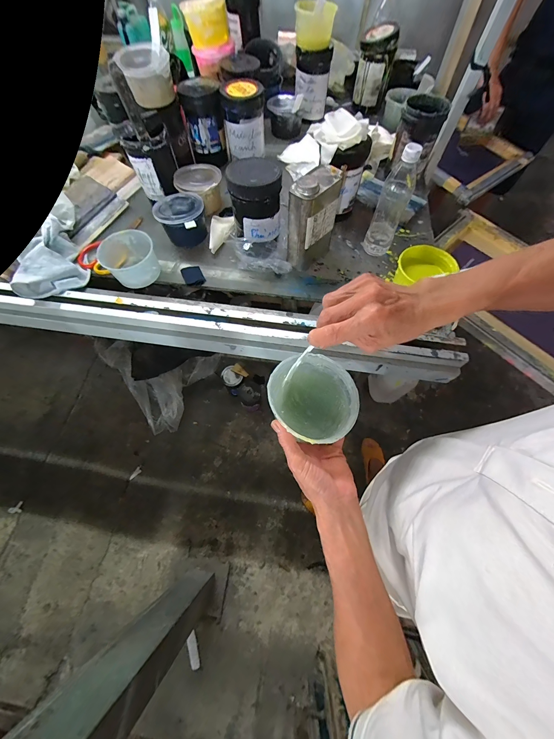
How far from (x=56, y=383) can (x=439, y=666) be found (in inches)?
62.25

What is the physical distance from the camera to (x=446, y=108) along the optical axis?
1.932ft

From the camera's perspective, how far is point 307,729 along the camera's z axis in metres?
0.737

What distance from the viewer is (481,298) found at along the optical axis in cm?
26.1

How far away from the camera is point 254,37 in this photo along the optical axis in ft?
2.653

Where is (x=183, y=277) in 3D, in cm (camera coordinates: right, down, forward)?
(-21.1, -20.7, 59.3)

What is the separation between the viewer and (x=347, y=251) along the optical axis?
0.628 metres

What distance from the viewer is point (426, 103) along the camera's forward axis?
0.621m

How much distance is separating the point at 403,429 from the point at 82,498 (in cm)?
138.5

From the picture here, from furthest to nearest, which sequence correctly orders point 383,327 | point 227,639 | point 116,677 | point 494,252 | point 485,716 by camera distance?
point 227,639 > point 494,252 > point 116,677 > point 383,327 > point 485,716

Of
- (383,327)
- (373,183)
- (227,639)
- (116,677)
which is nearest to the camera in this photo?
(383,327)

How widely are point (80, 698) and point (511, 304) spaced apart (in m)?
0.765

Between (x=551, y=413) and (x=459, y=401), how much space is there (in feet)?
3.816

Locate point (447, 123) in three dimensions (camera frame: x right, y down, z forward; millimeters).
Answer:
(440, -634, 679)

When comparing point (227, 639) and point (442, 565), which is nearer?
point (442, 565)

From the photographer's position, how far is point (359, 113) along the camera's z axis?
0.862 metres

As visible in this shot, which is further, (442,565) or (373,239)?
(373,239)

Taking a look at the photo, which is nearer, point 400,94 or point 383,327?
point 383,327

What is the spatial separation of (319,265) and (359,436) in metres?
0.828

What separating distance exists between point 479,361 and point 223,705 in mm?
1810

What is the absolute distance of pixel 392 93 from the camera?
80.2cm

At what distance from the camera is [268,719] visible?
828mm

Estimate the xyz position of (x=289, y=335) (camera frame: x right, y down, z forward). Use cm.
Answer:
(2.4, -6.5, 50.5)
